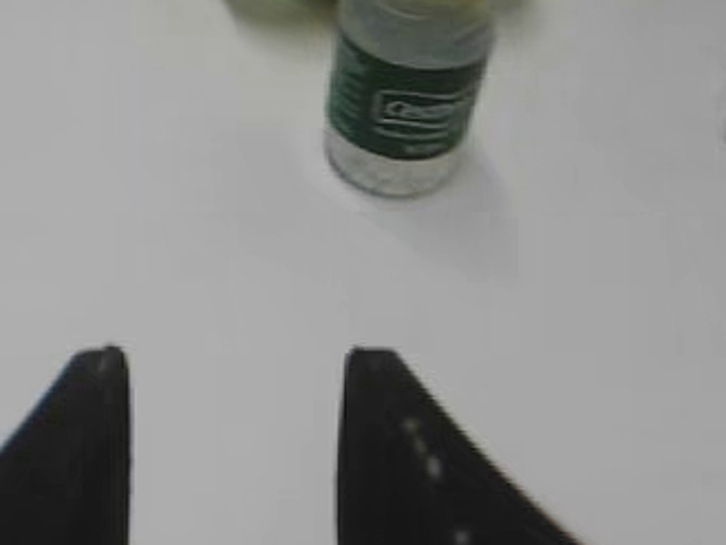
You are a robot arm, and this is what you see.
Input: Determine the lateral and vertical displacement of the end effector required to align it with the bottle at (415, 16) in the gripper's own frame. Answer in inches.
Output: Shift 2.8 in right and 1.1 in down.
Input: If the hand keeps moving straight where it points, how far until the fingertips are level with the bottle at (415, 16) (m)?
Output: 0.287 m or so.
